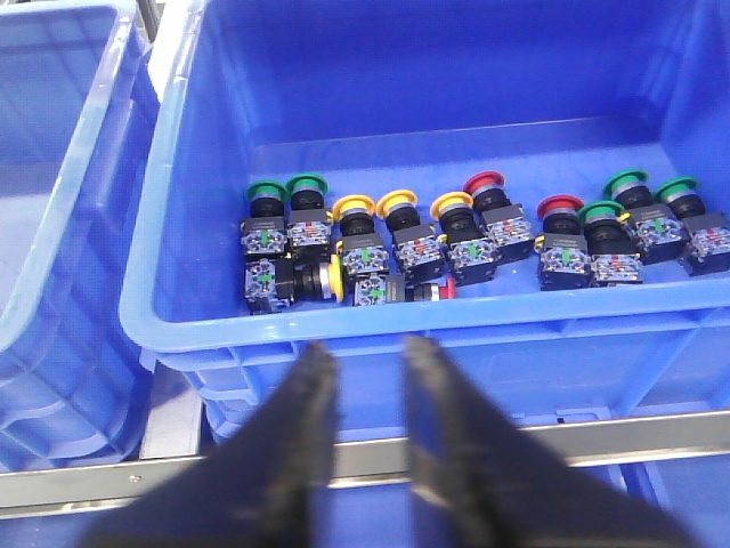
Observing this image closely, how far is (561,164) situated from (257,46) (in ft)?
0.98

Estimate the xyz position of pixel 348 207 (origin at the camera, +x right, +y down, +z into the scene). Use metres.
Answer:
(-0.015, -0.035, 0.476)

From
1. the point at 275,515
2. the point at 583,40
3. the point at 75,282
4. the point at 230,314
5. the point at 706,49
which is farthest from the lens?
the point at 583,40

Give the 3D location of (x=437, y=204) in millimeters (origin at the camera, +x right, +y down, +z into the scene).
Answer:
(61, -37, 480)

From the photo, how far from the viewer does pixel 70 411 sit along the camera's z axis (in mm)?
320

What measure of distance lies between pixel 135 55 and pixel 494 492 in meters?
0.45

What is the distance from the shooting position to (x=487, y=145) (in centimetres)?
55.7

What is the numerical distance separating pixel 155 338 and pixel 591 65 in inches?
17.94

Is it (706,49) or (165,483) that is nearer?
(165,483)

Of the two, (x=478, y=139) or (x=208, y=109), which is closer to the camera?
(x=208, y=109)

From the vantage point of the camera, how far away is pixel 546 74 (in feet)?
1.73

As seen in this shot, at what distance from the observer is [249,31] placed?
0.47 metres

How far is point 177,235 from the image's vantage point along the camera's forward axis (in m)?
0.32

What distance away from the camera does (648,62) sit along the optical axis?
523mm

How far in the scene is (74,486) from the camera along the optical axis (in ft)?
1.16

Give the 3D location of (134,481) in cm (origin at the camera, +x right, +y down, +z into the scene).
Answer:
(-14.7, 14.7, 35.7)

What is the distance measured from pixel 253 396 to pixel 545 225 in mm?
282

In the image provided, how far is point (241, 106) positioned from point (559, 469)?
0.49 meters

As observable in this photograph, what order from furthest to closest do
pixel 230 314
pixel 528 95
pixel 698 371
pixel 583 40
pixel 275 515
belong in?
pixel 528 95
pixel 583 40
pixel 230 314
pixel 698 371
pixel 275 515

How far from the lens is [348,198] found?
1.559ft

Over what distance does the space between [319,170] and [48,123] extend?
25.5 cm

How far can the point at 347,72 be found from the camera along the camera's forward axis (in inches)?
20.04

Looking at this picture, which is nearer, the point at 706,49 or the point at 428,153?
the point at 706,49
